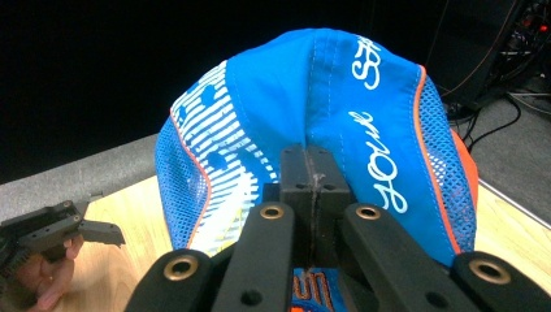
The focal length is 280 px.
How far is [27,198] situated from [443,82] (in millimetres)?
1894

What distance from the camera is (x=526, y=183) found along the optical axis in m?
1.134

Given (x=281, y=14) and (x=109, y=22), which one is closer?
(x=109, y=22)

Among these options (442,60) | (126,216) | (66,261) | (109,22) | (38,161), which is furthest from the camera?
(442,60)

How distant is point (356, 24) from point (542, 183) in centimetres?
101.9

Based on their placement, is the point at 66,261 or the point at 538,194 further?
the point at 538,194

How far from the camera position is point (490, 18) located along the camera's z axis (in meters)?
1.037

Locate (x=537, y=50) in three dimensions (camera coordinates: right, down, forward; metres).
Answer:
(1.296, -0.522, 1.390)

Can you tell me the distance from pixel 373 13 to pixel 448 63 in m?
0.410

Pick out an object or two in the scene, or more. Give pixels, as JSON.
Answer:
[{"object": "crown", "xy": [325, 85]}]

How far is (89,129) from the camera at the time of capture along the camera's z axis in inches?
40.93

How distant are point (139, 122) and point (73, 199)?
16.12 inches

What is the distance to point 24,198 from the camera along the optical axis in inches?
44.72

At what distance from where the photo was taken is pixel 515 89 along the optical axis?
155.8cm

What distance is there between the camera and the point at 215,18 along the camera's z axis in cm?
99.2

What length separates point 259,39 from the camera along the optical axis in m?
1.124

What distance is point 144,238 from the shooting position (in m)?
0.376

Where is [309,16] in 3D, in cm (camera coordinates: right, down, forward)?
(14.4, -57.5, 116.1)
